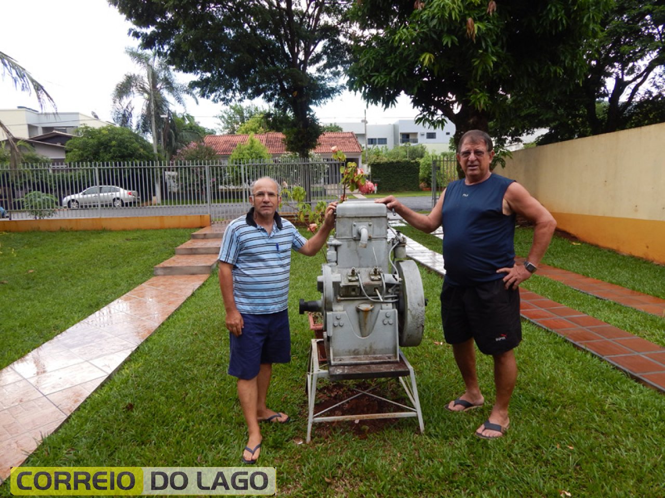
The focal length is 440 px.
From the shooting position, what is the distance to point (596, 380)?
299cm

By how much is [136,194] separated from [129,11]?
4577 millimetres

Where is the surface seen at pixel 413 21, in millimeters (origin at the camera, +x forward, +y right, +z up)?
(6625, 1219, 3424)

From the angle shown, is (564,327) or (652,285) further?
(652,285)

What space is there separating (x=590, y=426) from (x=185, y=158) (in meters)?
25.3

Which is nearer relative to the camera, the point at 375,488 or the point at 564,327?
the point at 375,488

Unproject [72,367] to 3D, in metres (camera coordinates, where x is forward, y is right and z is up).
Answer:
(3.45, -2.03, -0.92)

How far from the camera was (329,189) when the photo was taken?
11547 mm

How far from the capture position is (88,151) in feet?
69.4

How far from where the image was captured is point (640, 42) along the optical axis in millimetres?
9609

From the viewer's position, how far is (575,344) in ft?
11.8

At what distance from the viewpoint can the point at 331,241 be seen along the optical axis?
2.41 metres

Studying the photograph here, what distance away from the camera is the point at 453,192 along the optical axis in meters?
2.48

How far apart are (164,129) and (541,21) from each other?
23.8 m

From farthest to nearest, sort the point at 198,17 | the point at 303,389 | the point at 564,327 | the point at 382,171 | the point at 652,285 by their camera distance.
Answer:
the point at 382,171
the point at 198,17
the point at 652,285
the point at 564,327
the point at 303,389

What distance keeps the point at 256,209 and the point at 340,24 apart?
12.2 metres

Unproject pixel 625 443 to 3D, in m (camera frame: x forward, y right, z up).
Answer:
(2.29, 1.52, -1.01)

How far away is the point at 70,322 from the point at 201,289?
1.69 metres

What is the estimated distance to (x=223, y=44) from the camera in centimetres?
1133

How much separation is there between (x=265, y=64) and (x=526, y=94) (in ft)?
23.8

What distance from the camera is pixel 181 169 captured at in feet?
37.2

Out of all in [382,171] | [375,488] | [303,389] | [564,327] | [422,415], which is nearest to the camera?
[375,488]
